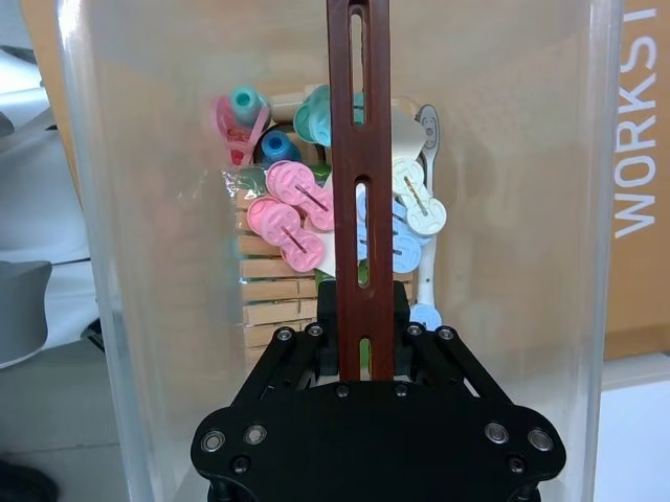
Input: How far back from the lens is the surface at x=611, y=430?
Output: around 387mm
Input: Is the camera closer to the surface at x=25, y=232 than to the surface at x=630, y=413?
Output: no
Input: From the viewpoint of this shot, is the surface at x=624, y=195 under 300mm away?
Output: no
Input: What's the range from the camera to the surface at x=624, y=453?
Output: around 392mm
Input: Tell me how far it is between the surface at x=64, y=178 and the surface at x=624, y=195.
Output: around 601mm
